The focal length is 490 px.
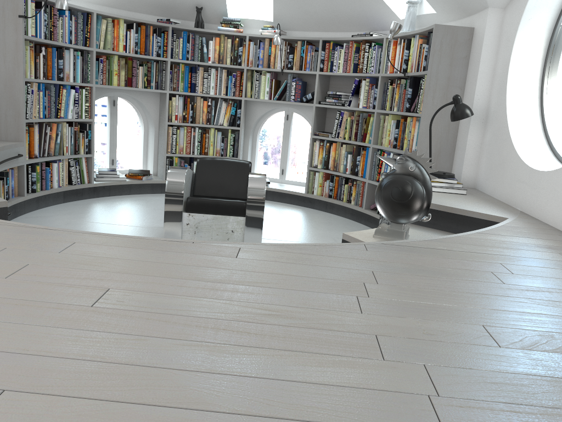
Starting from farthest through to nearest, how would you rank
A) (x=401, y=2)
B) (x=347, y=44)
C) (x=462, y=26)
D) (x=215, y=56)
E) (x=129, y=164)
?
(x=129, y=164)
(x=215, y=56)
(x=347, y=44)
(x=401, y=2)
(x=462, y=26)

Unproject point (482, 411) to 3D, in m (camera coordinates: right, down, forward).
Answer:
(0.42, 0.45, 1.01)

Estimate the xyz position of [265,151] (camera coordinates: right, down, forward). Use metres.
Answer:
(-0.91, -2.68, 29.36)

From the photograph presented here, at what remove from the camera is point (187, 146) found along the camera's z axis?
6185 millimetres

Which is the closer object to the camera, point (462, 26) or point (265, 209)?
point (462, 26)

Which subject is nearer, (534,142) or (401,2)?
(534,142)

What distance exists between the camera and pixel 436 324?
1413 mm

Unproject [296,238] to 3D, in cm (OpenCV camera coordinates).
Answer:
(15, 41, 469)

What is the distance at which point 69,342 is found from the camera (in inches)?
44.9

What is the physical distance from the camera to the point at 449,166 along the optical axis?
14.6ft

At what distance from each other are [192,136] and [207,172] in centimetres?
186

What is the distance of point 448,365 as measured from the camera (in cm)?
119

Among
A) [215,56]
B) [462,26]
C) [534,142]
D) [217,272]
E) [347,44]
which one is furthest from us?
[215,56]

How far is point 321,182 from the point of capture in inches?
237

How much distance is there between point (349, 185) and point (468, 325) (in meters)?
4.32

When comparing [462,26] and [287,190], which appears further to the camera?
[287,190]

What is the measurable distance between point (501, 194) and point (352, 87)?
7.93 ft

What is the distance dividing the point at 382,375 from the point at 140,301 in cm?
70

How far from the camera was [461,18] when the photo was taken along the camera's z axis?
4499 mm

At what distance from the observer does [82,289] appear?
4.70ft

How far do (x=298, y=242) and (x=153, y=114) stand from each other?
9.43 feet

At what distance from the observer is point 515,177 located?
3467 mm

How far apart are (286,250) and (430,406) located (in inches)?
40.8
